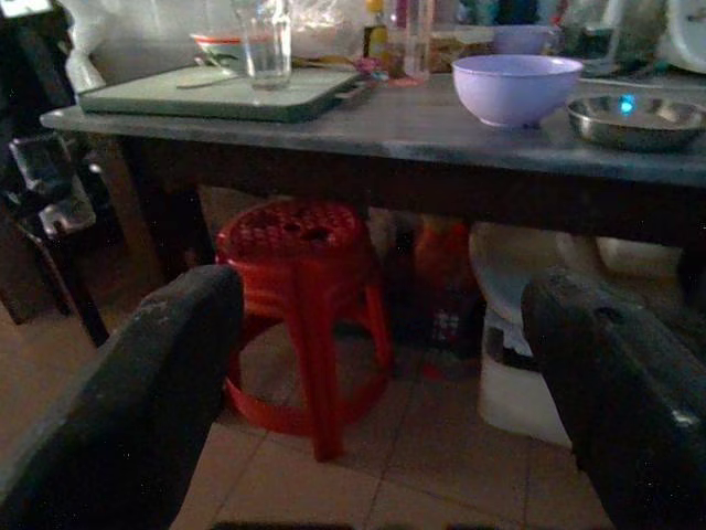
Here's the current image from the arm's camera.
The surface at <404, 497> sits 86cm from the camera.
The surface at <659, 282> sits 86cm from the camera.
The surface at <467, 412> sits 100cm from the camera.
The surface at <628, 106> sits 48cm from the camera.
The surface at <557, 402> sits 9cm from the camera.
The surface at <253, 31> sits 58cm from the camera.
